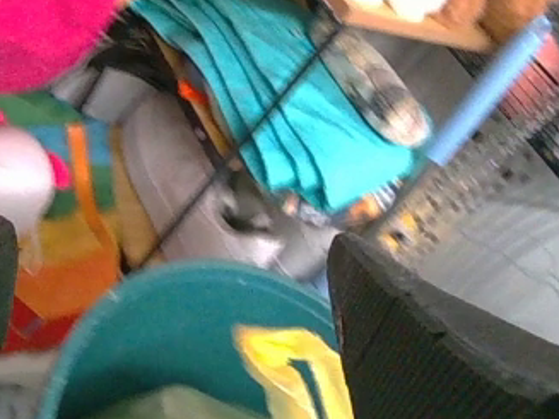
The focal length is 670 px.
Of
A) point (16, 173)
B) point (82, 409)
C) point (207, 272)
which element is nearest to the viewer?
point (207, 272)

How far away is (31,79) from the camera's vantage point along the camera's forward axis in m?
0.557

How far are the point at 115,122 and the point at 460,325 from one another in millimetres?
752

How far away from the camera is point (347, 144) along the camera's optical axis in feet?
1.943

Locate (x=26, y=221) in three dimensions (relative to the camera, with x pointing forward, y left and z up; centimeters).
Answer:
(55.5, 21.9, -1.1)

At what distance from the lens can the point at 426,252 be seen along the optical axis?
102.7cm

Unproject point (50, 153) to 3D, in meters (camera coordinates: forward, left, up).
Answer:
(0.602, 0.215, 0.053)

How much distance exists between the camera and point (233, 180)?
0.693m

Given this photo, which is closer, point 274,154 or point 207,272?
point 207,272

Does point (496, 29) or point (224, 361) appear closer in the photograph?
point (224, 361)

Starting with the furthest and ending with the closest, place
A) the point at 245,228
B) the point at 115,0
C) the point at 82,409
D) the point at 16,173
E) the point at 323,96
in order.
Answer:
the point at 245,228 → the point at 323,96 → the point at 16,173 → the point at 115,0 → the point at 82,409

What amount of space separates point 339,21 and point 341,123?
5.21 inches

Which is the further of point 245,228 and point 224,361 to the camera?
point 245,228

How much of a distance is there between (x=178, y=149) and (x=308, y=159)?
206 millimetres

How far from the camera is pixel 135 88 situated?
785 mm

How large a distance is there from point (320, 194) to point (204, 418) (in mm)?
227

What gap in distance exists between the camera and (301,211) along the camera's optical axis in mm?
593

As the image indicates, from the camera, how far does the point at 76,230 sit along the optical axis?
638mm

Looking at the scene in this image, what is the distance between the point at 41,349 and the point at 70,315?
4.0cm

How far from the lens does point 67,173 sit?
23.63 inches

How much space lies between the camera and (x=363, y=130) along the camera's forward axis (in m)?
0.615

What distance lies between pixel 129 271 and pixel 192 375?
0.793 feet

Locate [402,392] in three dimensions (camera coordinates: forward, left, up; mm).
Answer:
(107, -18, -28)
